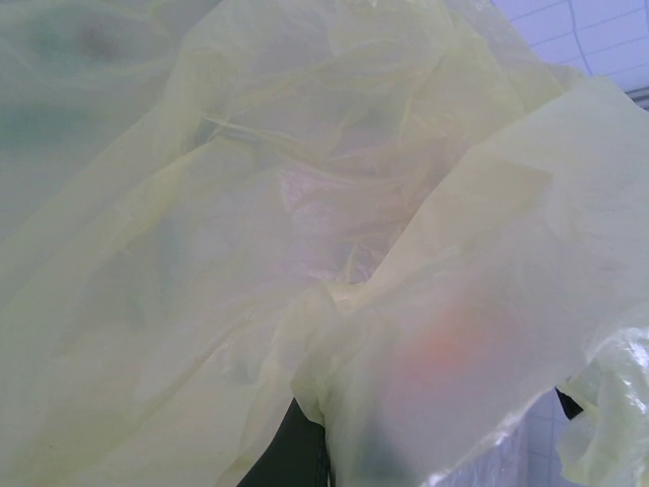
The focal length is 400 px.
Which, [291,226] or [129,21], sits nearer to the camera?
[129,21]

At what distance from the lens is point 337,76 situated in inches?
13.54

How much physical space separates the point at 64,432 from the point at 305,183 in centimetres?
21.3

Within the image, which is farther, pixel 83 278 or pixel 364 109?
pixel 364 109

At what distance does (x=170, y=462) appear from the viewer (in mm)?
219

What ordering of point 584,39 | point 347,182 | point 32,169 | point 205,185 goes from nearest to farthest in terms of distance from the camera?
point 32,169
point 205,185
point 347,182
point 584,39

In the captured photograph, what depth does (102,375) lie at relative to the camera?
0.212 meters

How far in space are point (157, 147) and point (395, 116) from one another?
0.761 feet

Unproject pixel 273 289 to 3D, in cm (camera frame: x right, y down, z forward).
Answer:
(-3.5, 3.1, 27.5)

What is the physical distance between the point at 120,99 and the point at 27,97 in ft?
0.150

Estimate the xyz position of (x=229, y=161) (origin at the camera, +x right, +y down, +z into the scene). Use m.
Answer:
(-0.064, -0.057, 0.273)

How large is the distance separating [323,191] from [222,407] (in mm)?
173

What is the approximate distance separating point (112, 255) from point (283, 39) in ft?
0.688

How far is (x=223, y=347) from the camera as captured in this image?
25.0 centimetres

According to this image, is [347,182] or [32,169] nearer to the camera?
[32,169]

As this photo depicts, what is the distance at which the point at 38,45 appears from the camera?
18.8 centimetres

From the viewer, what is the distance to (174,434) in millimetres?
224

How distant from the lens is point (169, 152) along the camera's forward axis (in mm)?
250

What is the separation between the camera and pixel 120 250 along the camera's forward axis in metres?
0.229

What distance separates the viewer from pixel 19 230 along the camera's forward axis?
0.193 metres

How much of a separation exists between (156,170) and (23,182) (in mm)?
71

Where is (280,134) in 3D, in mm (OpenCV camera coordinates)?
(-32, -84, 299)

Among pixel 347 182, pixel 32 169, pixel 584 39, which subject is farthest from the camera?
pixel 584 39
